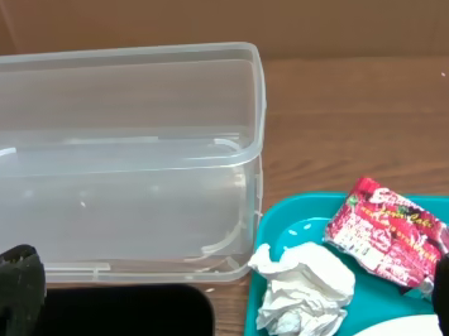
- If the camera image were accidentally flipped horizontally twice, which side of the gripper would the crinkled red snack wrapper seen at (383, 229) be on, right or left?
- Right
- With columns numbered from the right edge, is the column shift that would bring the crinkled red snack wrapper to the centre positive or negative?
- Positive
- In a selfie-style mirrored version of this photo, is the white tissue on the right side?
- No
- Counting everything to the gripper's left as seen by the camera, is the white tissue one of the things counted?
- No
